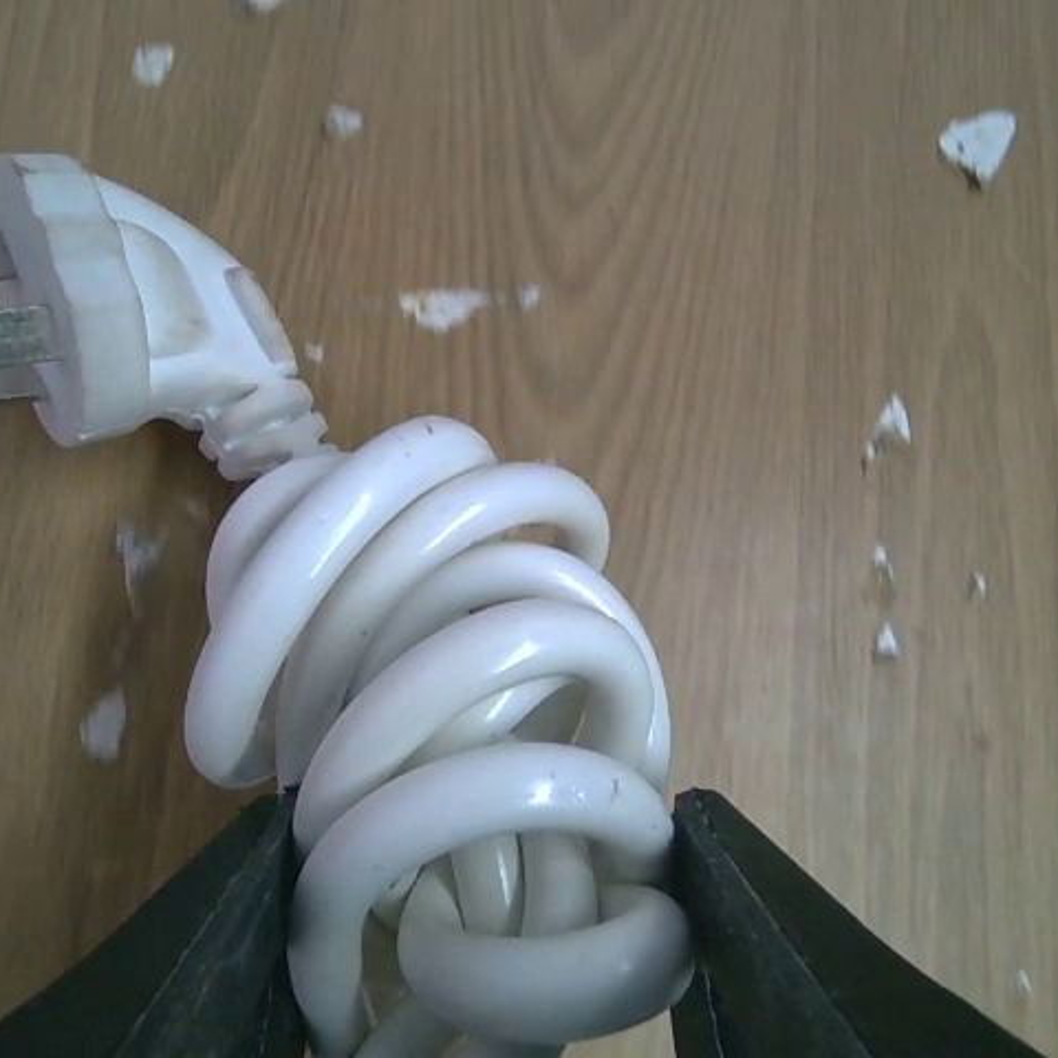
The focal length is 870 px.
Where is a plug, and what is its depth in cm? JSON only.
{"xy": [126, 320], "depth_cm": 9.9}
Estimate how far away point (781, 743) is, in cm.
13.3
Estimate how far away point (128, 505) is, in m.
0.12
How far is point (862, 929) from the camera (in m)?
0.06
